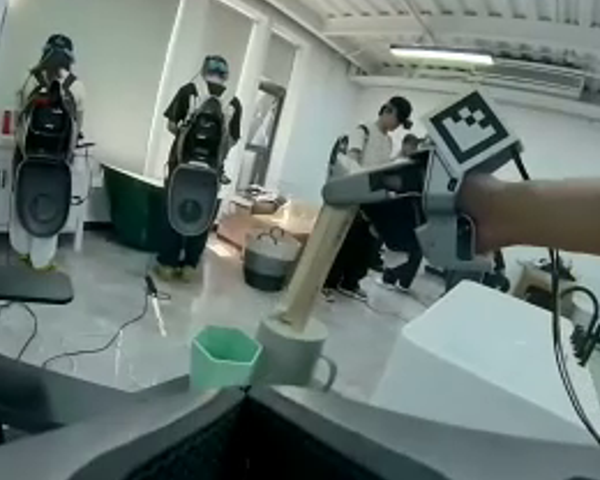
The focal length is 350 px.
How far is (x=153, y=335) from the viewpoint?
66.35 inches

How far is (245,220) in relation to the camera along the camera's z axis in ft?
10.886

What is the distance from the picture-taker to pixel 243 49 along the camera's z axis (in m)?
3.658

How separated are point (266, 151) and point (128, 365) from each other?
378.6cm

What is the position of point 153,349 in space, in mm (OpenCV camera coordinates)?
(-700, 549, 1569)

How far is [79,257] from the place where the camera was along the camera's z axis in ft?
7.239

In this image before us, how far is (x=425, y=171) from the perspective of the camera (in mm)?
322

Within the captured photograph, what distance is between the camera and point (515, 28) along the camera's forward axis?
2.830m

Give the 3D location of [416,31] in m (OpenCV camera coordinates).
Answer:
(1.324, -2.216, 3.403)

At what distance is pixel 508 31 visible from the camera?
2.868 m

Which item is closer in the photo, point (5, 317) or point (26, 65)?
point (5, 317)

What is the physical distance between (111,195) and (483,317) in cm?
266.5

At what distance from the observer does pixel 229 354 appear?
14.42 inches

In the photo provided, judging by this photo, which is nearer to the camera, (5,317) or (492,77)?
(5,317)

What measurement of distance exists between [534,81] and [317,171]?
309.6cm

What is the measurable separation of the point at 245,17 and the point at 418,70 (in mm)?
2579

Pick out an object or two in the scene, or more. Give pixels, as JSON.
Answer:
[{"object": "green cup", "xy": [225, 361]}]

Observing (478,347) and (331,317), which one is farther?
(331,317)
